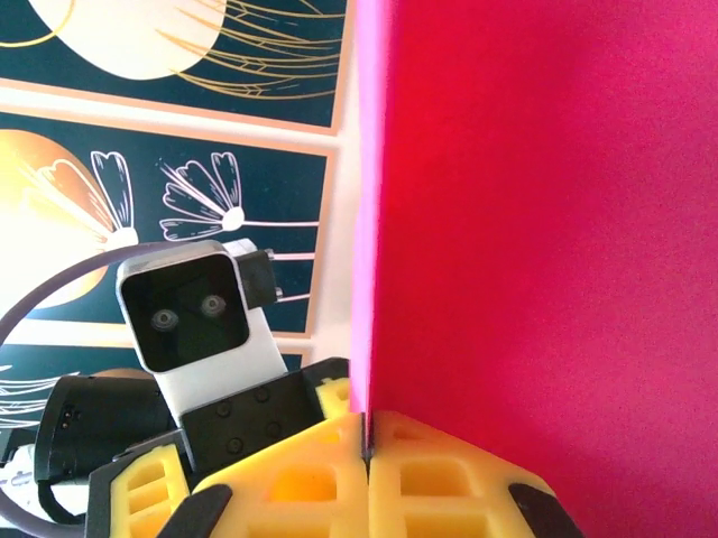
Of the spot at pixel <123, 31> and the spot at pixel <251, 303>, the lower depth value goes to the spot at pixel <251, 303>.
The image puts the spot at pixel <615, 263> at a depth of 13.1 cm.
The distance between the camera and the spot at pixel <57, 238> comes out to 64.7 cm.
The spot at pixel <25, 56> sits 57.0 cm from the camera.
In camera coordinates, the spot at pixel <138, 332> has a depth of 16.4 cm.
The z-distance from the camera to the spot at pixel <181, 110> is 62.7 cm.
